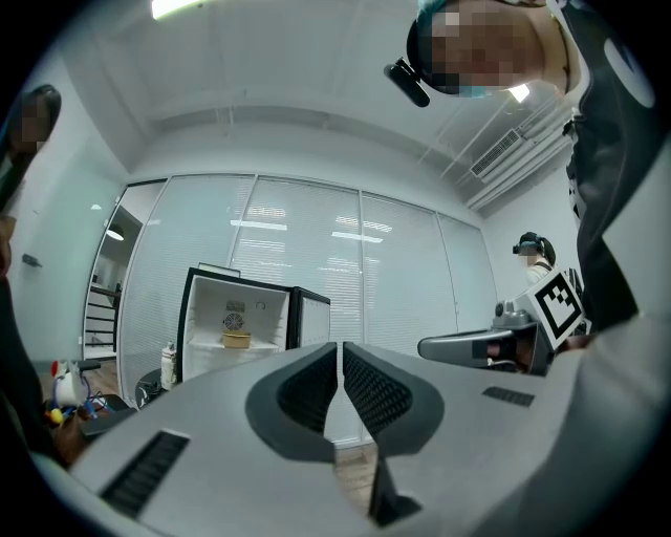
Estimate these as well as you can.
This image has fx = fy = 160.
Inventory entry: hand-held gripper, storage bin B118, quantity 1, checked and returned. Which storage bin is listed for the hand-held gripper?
The gripper is listed in storage bin B118.

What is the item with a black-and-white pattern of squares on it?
A fiducial marker

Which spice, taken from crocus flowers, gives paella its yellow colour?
Saffron

Estimate the distance from the camera to the small black fridge at pixel (241, 325). Report lengths in m.
Around 0.667 m.

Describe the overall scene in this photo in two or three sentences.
A fisheye view from a gripper shows a bright white room with a glass partition and closed blinds along the back. A small open appliance with a white interior stands near the middle, and people with blurred faces are at the left and right, at least one of them wearing a head-mounted device. The gripper's grey body and dark textured jaws fill the bottom of the picture.

is the spot at pixel (221, 334) further away than 0.3 m from cam
(Y/N)
Y.

how about the spot at pixel (208, 362), is it farther than 0.3 m from the camera
(Y/N)
Y.

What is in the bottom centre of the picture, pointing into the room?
A pair of dark gripper jaws

